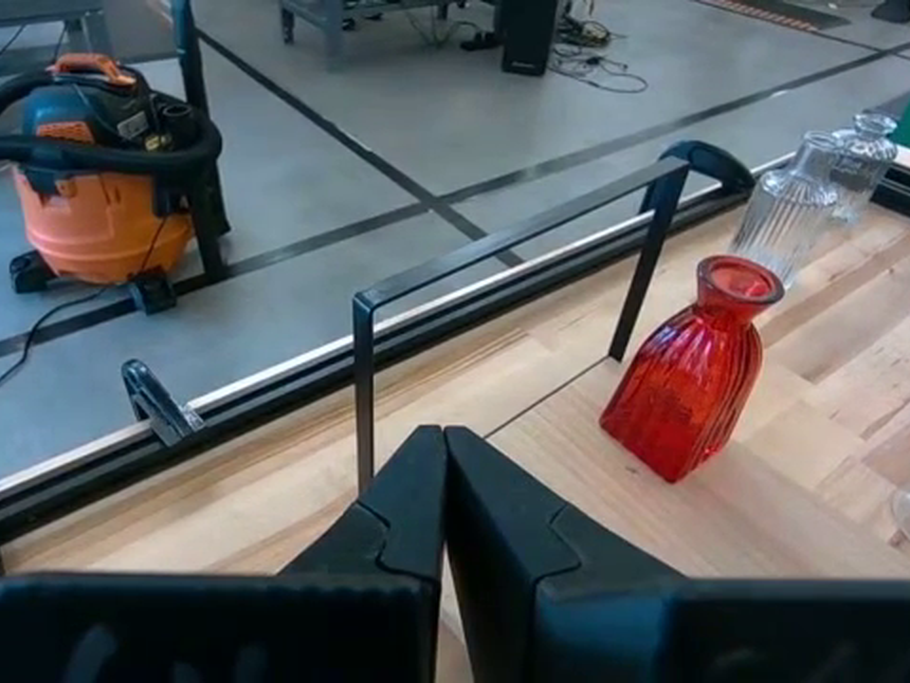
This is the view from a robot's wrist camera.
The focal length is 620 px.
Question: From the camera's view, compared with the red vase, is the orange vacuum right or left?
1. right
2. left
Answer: 2.

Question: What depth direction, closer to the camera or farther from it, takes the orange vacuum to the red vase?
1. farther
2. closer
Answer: 2.

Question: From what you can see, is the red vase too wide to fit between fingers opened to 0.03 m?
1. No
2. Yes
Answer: 2.

